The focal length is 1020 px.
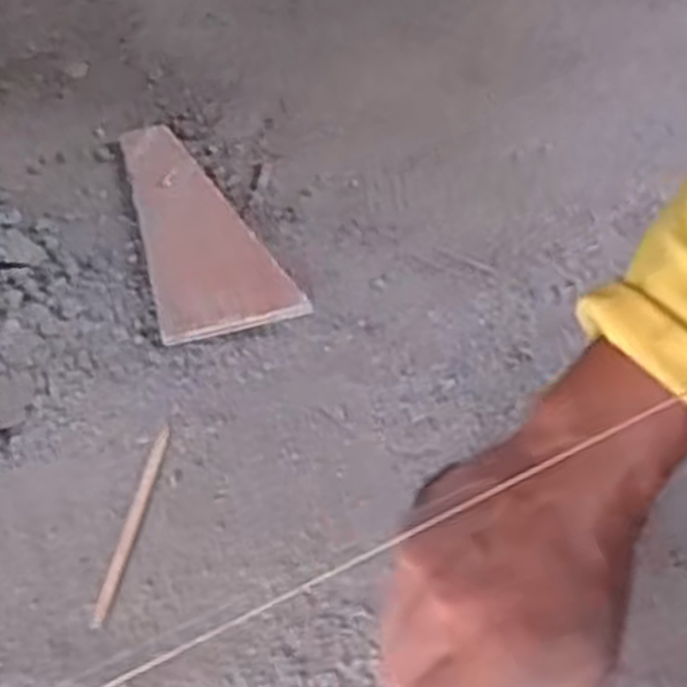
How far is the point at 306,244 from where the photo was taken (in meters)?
0.700

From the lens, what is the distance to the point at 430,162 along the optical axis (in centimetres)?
75.5

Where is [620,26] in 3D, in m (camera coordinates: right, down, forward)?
(0.229, -0.266, 0.862)

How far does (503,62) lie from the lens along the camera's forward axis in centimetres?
82.5

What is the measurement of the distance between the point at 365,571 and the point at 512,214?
0.288 metres

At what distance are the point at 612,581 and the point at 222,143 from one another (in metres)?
0.453

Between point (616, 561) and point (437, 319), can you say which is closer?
point (616, 561)

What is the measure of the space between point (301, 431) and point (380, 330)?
91mm

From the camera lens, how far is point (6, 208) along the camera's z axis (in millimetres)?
703

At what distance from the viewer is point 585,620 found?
0.415 m

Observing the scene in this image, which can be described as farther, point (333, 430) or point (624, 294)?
point (333, 430)

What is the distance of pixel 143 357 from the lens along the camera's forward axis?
634mm

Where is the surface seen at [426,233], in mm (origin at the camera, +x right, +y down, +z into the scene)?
(56, -77, 715)

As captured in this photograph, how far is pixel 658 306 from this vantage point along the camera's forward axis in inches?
16.79

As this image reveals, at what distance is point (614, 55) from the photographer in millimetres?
836

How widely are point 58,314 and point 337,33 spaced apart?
361mm

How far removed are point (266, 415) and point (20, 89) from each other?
14.52 inches

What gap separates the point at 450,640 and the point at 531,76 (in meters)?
0.538

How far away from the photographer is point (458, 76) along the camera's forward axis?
0.817m

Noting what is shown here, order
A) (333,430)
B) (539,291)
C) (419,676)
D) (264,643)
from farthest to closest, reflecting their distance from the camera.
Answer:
(539,291)
(333,430)
(264,643)
(419,676)

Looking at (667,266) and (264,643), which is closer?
(667,266)

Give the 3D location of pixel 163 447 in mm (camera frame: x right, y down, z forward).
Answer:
(-107, 61, 600)

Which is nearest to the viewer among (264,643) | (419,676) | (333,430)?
(419,676)
